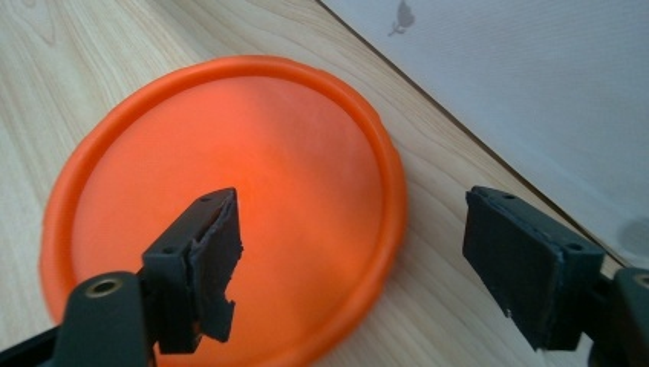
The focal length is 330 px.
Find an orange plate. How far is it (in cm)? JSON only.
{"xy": [248, 123], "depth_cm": 17.3}
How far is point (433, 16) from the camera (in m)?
0.138
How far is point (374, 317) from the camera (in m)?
0.133
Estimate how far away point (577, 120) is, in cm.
11.2
